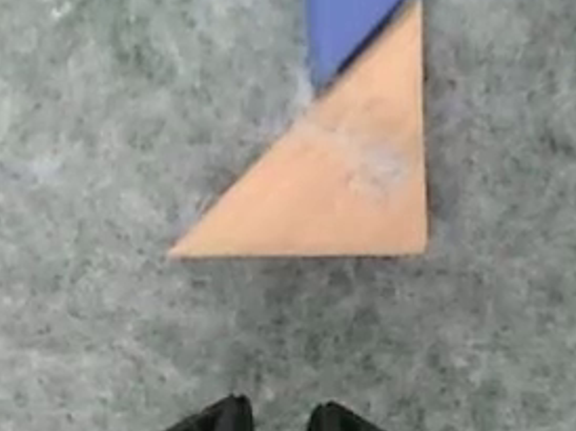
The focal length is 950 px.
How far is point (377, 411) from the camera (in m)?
0.139
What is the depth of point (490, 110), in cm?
13.9
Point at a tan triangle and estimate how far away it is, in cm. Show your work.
Position in the image: (343, 173)
Endpoints: (292, 124), (422, 251)
Size in the image = √((422 − 292)² + (251 − 124)²) = 182 px
Actual size ≈ 2.5 cm
Distance from the camera = focal length × actual size / size in the image = 950 × 2.5 / 182 = 13.0 cm
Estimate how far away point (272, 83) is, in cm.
13.5
